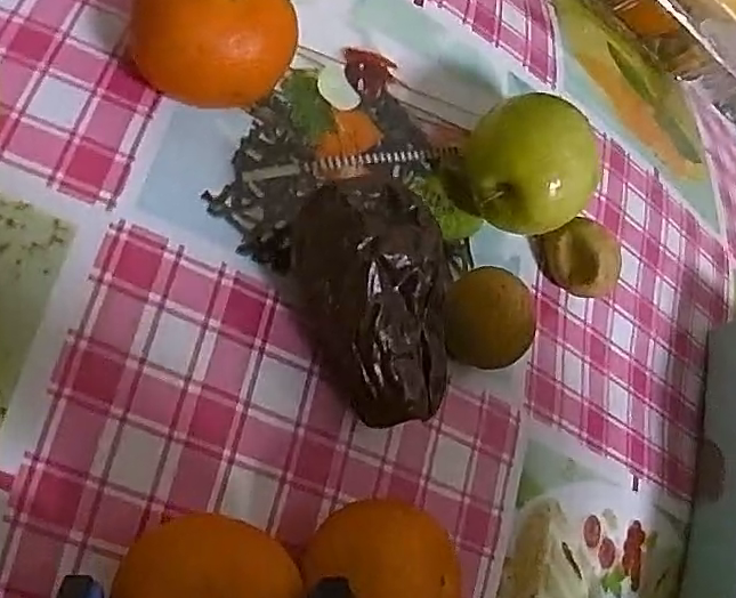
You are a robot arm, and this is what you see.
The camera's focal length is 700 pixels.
Q1. How far from the camera would you say the surface at (421, 114) is? In cm, please.
A1. 20.7 centimeters

Q2. Does the surface at (412, 562) fall at a range of less than 7 centimeters from the camera?
A2. no

Q3. From this vantage point, how far off is the surface at (672, 517)? In cm, please.
A3. 22.8 centimeters

Q4. Identify whichever of the surface at (692, 352) and the surface at (512, 328) lies farther from the camera.
A4. the surface at (692, 352)

Q5. Could you check which is nearer to the camera, the surface at (87, 526) or the surface at (252, 161)?
A5. the surface at (87, 526)

Q6. Tell me how far it is between the surface at (421, 114) and the surface at (512, 328). In cm, please.
A6. 7.2 centimeters

